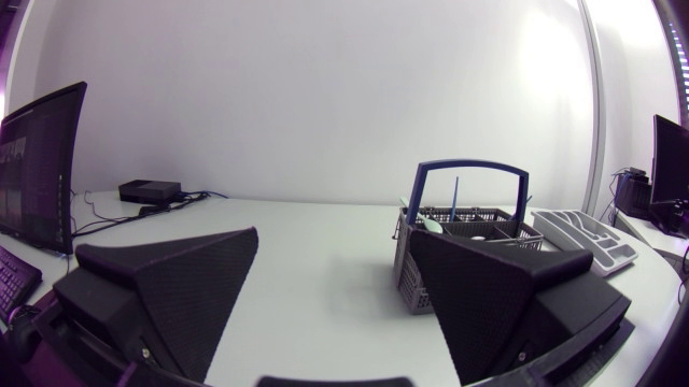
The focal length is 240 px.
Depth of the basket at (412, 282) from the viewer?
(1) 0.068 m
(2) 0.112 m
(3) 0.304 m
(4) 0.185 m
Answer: 3
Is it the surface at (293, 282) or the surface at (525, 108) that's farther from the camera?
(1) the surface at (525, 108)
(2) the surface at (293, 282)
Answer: 1
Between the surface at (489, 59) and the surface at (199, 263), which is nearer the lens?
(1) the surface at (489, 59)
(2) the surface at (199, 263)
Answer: 2
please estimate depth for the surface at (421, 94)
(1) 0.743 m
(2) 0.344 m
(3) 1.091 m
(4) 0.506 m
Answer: 1
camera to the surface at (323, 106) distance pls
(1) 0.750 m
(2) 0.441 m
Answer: 1
